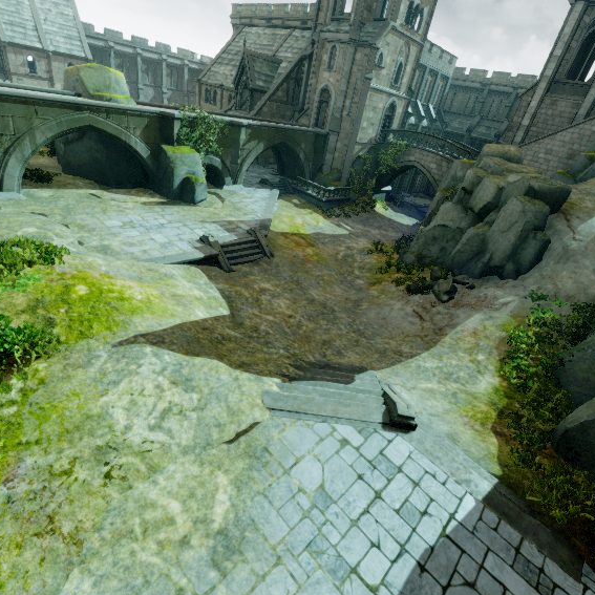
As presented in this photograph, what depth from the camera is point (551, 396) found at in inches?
446

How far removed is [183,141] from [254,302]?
13878 millimetres

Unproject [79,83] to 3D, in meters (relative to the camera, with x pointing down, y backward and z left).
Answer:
(-12.89, -20.00, 13.09)

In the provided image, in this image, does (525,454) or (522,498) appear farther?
(525,454)

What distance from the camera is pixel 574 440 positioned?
29.7 ft

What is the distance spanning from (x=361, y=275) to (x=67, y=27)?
4862 centimetres

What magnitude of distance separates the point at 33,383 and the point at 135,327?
8.57ft

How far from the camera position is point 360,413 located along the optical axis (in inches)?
372

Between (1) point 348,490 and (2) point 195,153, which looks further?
(2) point 195,153

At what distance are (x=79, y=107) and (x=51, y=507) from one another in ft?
64.0

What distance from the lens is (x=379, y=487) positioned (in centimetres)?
781

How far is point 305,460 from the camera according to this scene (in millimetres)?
8074

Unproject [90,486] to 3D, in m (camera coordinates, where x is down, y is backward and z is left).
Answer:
(3.58, -6.64, 3.93)

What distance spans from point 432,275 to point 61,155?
24399 mm

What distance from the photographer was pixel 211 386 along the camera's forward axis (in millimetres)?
9052

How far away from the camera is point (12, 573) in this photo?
540cm

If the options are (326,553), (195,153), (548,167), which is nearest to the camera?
(326,553)

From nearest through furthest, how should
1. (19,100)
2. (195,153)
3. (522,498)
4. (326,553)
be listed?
(326,553), (522,498), (19,100), (195,153)

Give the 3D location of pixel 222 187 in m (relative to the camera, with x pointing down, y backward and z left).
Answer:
(-8.64, -26.03, 5.79)

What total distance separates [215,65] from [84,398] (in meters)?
45.6

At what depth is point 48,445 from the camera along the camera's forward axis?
6.80 metres

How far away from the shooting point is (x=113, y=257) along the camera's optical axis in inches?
560

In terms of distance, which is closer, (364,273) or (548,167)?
(364,273)
